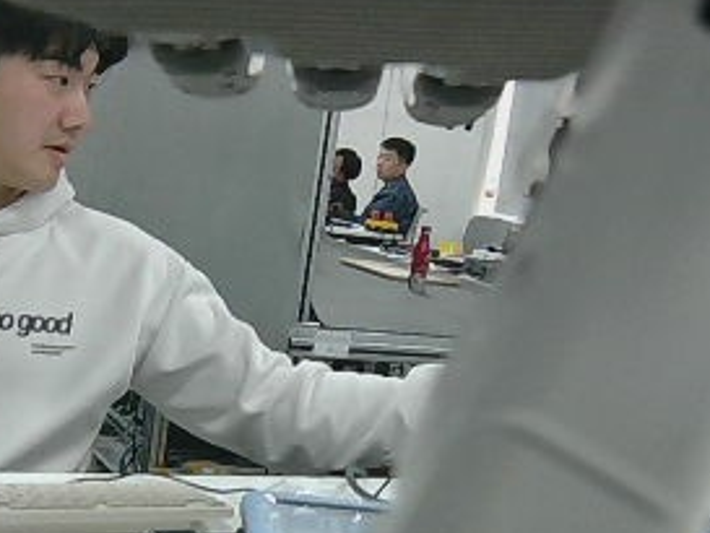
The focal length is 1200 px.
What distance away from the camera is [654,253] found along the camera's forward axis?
0.283 ft

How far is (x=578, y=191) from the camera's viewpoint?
9.1 cm

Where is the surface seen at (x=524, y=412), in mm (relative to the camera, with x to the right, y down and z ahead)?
(12, 11, 88)

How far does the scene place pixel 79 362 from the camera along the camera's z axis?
129.6cm

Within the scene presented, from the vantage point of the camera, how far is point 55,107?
1271 mm

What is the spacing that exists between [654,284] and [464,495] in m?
0.021

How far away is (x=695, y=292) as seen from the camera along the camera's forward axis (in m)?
0.086

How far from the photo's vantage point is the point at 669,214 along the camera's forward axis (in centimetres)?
8.6

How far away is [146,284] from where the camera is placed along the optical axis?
135.1 cm

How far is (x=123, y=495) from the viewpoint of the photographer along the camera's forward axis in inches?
42.81

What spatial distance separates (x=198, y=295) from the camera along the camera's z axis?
1.390 meters

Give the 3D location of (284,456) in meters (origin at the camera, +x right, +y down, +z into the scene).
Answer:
(-0.080, 0.216, 1.356)

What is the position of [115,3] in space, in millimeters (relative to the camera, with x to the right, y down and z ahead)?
(-23, -26, 120)

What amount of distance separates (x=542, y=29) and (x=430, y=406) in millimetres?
45
